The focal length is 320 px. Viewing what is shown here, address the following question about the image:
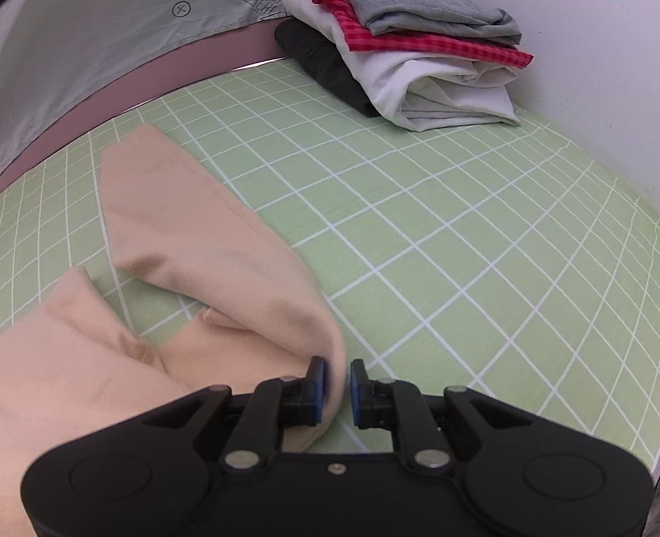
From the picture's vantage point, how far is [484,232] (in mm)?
236

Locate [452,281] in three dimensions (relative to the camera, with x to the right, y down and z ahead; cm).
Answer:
(8.2, 0.8, 20.7)

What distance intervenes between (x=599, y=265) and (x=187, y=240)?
345 mm

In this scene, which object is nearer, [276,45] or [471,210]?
[471,210]

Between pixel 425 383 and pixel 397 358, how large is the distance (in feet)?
0.071

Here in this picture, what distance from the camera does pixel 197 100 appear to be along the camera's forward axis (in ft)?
1.185

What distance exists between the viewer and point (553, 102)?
366 mm

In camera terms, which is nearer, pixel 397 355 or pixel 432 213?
pixel 397 355

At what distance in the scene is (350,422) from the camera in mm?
148

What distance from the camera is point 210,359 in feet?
0.495

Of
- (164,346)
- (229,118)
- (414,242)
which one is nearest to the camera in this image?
(164,346)

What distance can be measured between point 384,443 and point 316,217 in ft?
0.518

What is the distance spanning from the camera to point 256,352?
154mm

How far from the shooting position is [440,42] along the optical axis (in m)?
0.268

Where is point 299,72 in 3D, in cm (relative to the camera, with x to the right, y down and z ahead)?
(-4.8, -29.3, 41.8)

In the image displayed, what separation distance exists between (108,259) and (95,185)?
0.386 feet

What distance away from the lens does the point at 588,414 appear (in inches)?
5.83

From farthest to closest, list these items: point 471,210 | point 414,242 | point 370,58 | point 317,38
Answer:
point 317,38, point 370,58, point 471,210, point 414,242

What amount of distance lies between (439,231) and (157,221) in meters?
0.202

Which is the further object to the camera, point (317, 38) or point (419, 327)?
point (317, 38)

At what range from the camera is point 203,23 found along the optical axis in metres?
0.358

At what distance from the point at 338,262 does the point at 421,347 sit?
0.248ft

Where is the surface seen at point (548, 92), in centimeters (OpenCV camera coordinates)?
(33.3, -28.0, 36.3)
